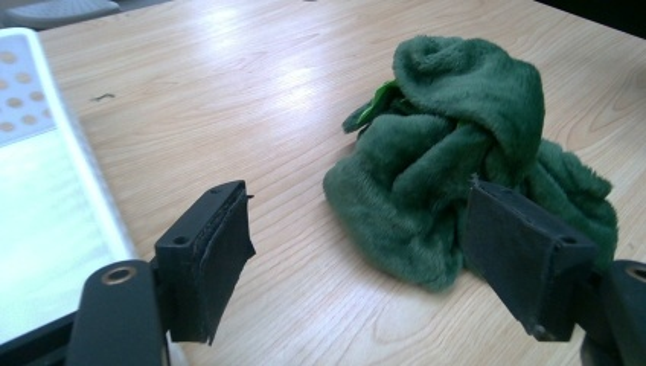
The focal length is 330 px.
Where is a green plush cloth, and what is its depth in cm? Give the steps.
Pixel: (450, 121)
Opposite edges: (325, 176), (556, 146)
Apparent size = √((556 - 325)² + (176 - 146)²) = 233 px
Physical size ≈ 12.7 cm
Distance from the camera = focal length · physical size / apparent size = 330 · 12.7 / 233 = 18.0 cm
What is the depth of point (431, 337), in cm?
17.0
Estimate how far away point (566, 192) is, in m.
0.172
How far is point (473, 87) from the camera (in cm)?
16.0
